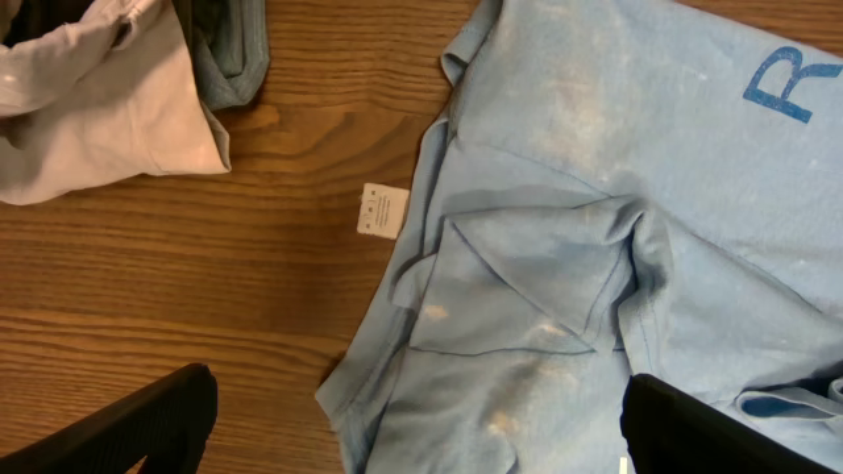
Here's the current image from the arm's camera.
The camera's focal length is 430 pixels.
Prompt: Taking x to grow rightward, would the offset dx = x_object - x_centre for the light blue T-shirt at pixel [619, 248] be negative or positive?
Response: positive

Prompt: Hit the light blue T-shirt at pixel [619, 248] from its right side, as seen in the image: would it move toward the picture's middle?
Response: yes

